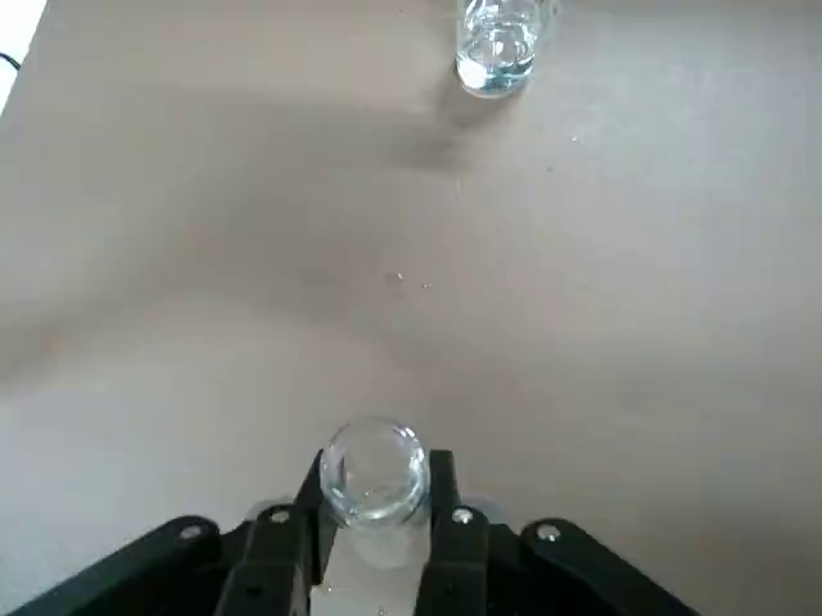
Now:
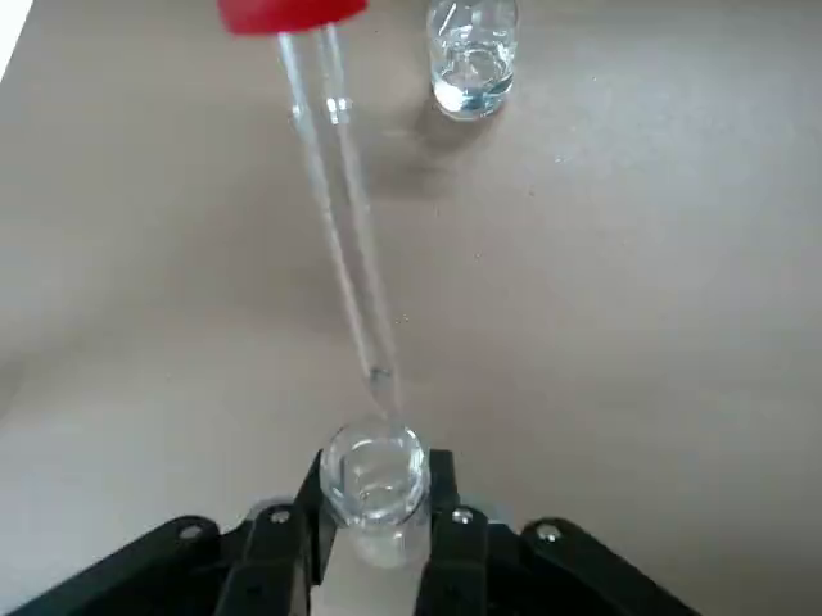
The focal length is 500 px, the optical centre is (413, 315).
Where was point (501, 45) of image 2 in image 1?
[525, 27]
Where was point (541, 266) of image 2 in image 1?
[556, 242]
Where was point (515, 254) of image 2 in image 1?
[532, 230]
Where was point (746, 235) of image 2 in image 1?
[752, 219]
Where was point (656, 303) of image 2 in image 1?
[665, 281]
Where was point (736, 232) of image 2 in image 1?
[743, 217]
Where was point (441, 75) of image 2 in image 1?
[465, 52]
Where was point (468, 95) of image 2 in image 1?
[490, 73]
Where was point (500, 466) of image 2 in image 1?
[512, 430]
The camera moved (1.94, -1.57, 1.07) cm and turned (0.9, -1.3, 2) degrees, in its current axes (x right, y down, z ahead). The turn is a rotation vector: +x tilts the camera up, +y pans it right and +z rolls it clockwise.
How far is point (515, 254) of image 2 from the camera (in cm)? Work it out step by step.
In image 1: (532, 230)
Lens distortion: small
Without the rotation = (532, 230) rotated by (-0.9, 1.3, -2) degrees = (541, 233)
Shift in x = 541 − 515 = 26 px
Pixels from centre = 541 − 413 = 128 px
Depth = (focal length × move right − pixels from centre × move ahead) ÷ shift = (500 × 1.94 − 128 × 1.07) ÷ 26 = (970 − 136.96) ÷ 26 = 833.04 ÷ 26 = 32.0 cm
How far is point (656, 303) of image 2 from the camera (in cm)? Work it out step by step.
In image 1: (665, 281)
Lens distortion: small
Without the rotation = (665, 281) rotated by (-0.9, 1.3, -2) degrees = (678, 279)
Shift in y = 279 − 303 = -24 px
Pixels from centre = 279 − 315 = -36 px
Depth = (focal length × move down − pixels from centre × move ahead) ÷ shift = (500 × (-1.57) − (-36) × 1.07) ÷ (-24) = (-785 − (-38.52)) ÷ (-24) = -746.48 ÷ (-24) = 31.1 cm
